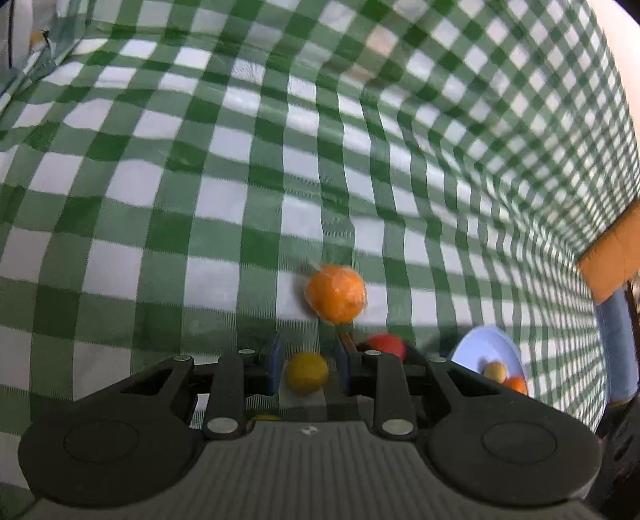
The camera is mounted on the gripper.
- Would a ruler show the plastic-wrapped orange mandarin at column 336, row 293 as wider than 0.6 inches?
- yes
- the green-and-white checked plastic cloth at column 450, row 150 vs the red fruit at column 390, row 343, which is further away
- the green-and-white checked plastic cloth
